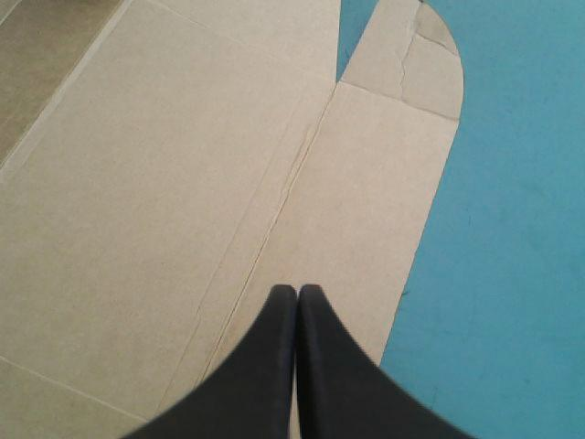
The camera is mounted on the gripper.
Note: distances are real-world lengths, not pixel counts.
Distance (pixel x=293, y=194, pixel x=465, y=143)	137 millimetres
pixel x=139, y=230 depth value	309 millimetres
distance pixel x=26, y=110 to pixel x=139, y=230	130 millimetres
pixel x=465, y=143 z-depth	343 millimetres
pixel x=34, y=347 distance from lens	279 millimetres
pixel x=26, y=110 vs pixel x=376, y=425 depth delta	275 millimetres
